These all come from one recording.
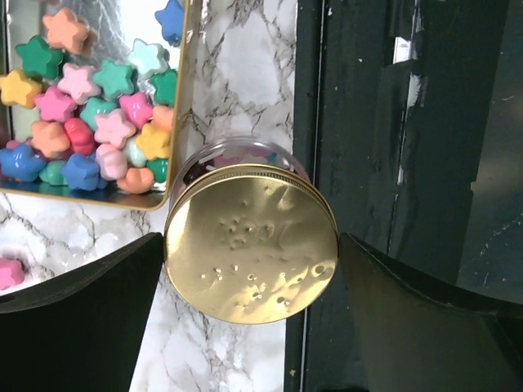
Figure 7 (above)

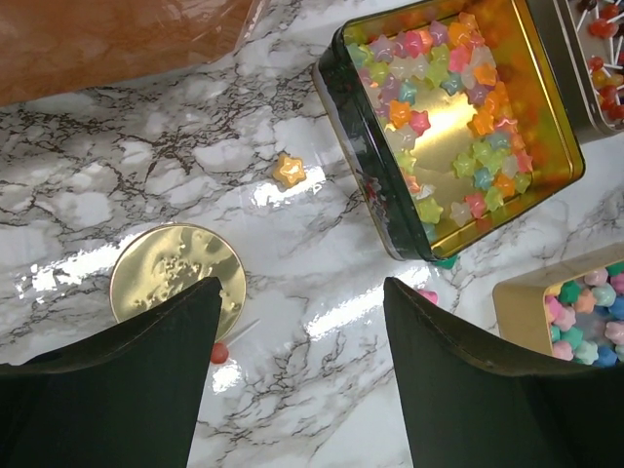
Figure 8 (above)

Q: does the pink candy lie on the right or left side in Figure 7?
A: Left
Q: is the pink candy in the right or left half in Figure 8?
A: Right
